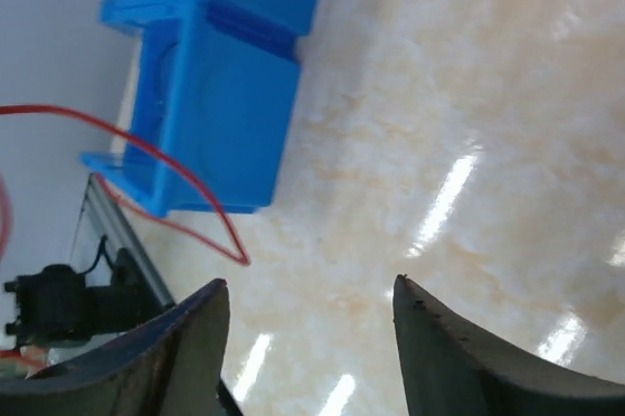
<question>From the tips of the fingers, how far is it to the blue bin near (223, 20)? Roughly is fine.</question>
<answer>about 10in</answer>
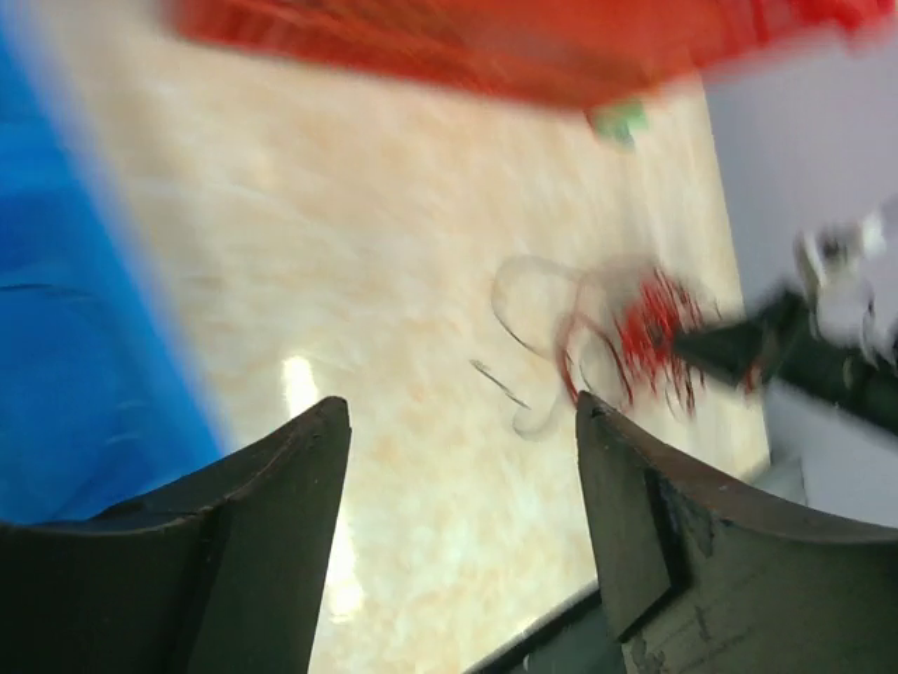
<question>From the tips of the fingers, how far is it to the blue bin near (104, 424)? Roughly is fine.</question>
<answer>about 9in</answer>
